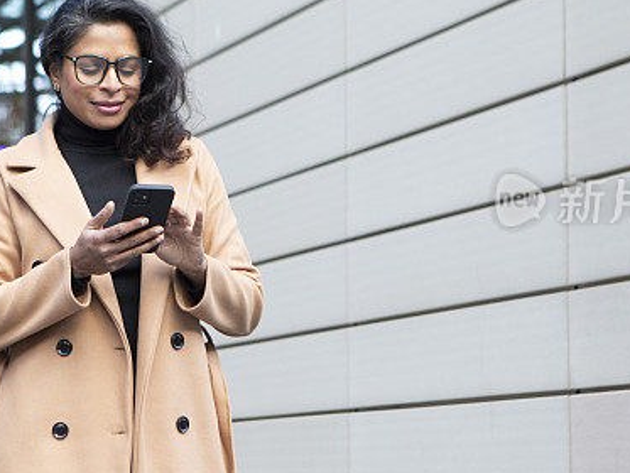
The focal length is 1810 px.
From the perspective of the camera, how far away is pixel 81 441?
120 inches

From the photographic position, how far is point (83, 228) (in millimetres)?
2925

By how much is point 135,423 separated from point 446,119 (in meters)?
3.27

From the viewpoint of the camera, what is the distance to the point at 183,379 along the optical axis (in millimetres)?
3105

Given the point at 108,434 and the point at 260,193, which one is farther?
the point at 260,193

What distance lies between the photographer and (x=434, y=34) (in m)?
6.26

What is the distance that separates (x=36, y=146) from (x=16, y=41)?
7116 mm

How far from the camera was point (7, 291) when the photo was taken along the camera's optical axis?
303 centimetres

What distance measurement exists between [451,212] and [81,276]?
3.27 meters

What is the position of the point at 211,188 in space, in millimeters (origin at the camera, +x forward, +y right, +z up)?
(3302, -188, 88)

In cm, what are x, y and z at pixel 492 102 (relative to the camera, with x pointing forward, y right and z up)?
(588, 57, 43)

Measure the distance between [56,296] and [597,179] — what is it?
265 centimetres

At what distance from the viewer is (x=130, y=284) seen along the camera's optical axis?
10.3ft

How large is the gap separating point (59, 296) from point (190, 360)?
29 cm

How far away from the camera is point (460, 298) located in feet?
19.9

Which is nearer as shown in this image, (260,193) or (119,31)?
(119,31)

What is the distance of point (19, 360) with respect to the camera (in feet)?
10.2

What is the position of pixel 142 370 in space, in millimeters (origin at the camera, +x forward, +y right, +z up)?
(3049, -290, -226)

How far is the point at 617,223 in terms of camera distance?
5.18 metres

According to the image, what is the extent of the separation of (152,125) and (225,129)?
483cm
